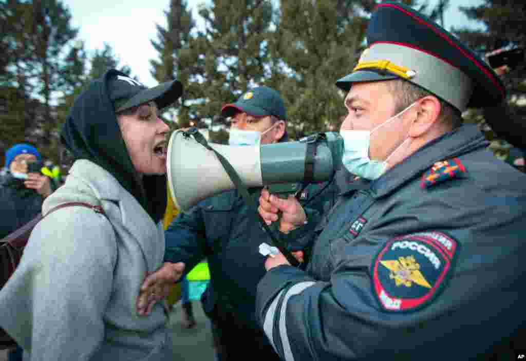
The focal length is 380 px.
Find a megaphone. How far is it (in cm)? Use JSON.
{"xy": [247, 163], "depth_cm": 70.6}
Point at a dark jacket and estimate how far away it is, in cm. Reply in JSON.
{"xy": [231, 245], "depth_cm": 95.3}
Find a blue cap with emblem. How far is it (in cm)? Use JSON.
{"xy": [258, 104], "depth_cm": 127.1}
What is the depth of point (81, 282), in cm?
56.4
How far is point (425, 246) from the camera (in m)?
0.499
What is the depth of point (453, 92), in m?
0.646
